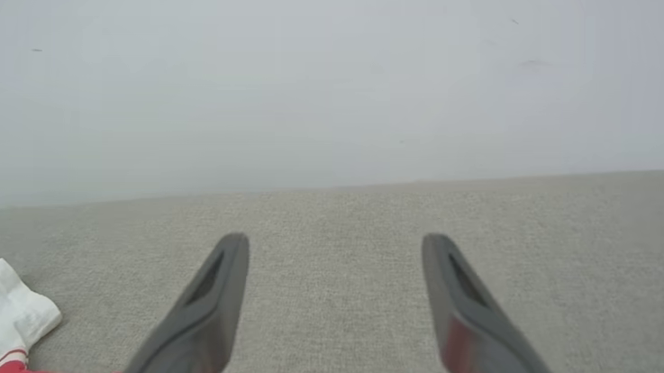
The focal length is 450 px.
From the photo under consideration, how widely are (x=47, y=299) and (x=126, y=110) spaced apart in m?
0.359

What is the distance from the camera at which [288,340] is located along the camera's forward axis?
0.282 meters

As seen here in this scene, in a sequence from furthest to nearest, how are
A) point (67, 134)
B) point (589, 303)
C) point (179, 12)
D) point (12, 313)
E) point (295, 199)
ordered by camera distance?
point (67, 134) > point (179, 12) > point (295, 199) > point (12, 313) > point (589, 303)

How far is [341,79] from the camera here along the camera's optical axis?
1.881 ft

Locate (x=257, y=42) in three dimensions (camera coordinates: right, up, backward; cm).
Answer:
(-9.4, 17.9, -56.4)

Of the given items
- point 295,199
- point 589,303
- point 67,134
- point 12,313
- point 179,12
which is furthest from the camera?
point 67,134

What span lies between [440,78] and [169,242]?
1.223 ft

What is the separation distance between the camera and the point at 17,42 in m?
0.606

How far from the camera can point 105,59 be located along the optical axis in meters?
0.601

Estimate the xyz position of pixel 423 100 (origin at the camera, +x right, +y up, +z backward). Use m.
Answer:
(0.117, 0.110, -0.574)

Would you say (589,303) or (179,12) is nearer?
(589,303)

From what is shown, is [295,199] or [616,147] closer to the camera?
[295,199]

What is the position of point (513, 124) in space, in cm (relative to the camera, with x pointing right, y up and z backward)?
(23.4, 7.9, -57.5)

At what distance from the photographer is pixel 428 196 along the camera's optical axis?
1.399ft

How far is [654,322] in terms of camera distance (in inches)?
10.23

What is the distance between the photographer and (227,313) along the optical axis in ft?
0.279

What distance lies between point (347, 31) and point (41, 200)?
1.927ft

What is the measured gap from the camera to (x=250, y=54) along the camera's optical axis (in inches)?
22.49

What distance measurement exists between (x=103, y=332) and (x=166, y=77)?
1.277 ft

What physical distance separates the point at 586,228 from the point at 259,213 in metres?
0.292

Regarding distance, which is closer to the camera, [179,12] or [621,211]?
[621,211]

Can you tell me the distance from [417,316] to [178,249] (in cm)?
22.5

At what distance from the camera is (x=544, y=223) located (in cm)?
36.1
